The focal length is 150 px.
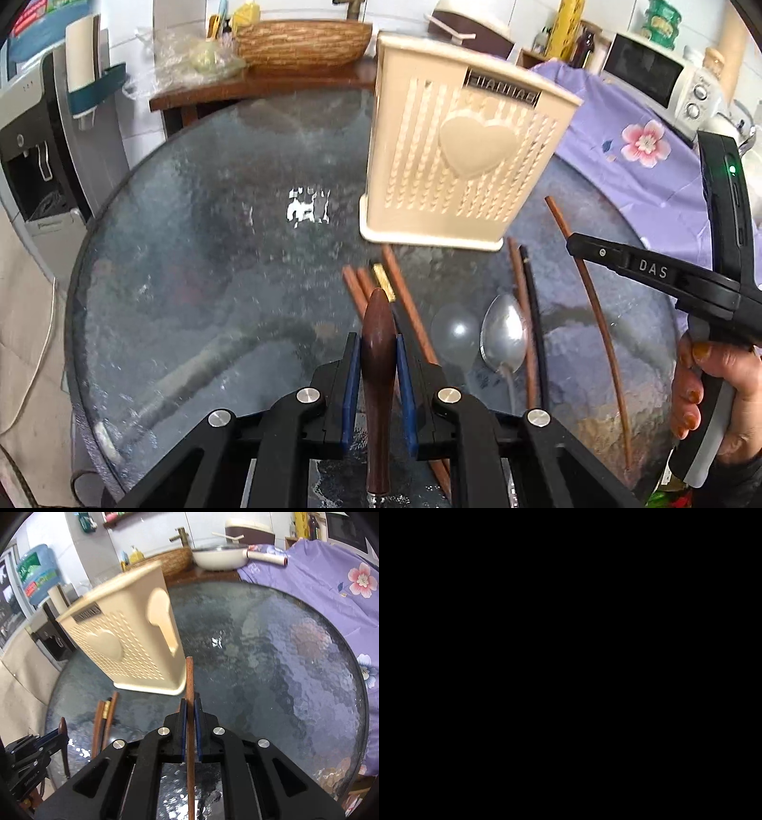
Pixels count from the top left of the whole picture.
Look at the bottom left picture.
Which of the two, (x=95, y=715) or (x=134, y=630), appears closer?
(x=134, y=630)

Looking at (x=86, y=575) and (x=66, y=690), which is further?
(x=86, y=575)

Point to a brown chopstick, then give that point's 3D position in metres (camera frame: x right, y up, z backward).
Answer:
(190, 683), at (0.001, -0.016, -0.131)

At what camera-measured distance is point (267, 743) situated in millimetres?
63

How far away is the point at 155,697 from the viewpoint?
8.08 inches

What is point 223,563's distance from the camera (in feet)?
1.67

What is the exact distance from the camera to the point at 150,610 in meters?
0.12

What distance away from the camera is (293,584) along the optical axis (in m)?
0.39

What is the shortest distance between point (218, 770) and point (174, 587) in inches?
23.52

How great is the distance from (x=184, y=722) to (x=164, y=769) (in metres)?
0.10

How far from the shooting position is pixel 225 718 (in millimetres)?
164

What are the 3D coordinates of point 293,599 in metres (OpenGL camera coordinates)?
(0.300, 0.188, -0.306)

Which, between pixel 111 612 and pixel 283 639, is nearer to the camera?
pixel 111 612

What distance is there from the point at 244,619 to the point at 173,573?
0.53 metres

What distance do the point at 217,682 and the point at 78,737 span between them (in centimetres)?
26.1

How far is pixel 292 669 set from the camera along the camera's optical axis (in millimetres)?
180

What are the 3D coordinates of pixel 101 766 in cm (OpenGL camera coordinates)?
(-4.4, -5.1, -5.0)

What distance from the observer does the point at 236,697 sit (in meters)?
0.18
